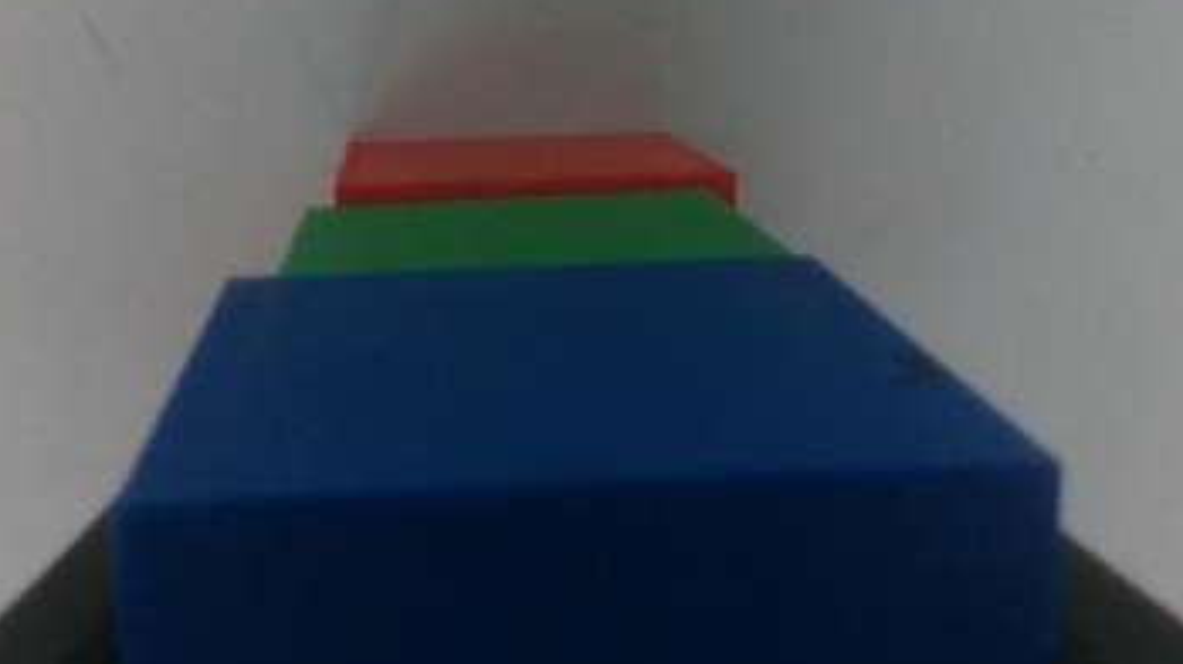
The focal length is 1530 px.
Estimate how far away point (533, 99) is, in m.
0.23
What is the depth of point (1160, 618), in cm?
9.0
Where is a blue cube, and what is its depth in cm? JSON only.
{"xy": [588, 530], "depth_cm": 9.2}
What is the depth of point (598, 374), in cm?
11.7
